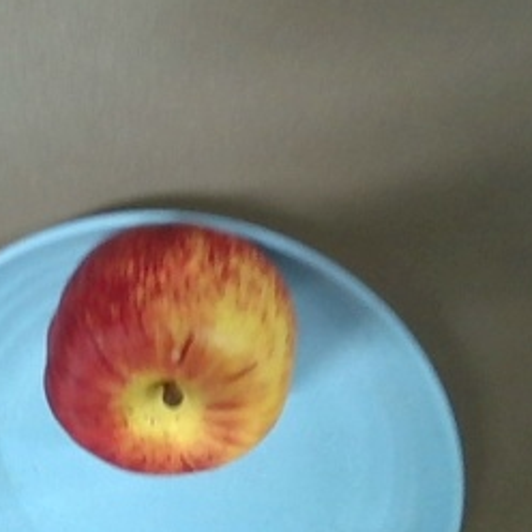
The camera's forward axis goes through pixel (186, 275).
In cm, what is the displacement from the camera's optical center to the apple? Use the axes x right, y down, z forward.
=> (-0.4, 1.3, 21.3)
